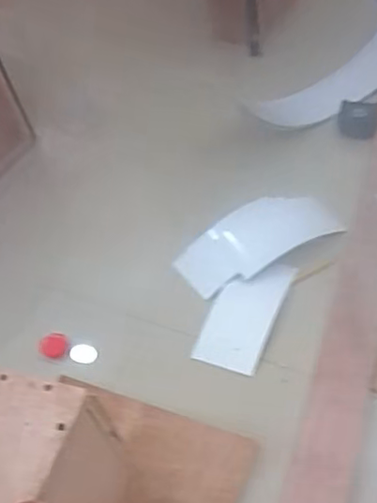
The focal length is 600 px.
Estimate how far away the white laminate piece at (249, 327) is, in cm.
98.9
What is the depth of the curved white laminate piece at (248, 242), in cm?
107.6
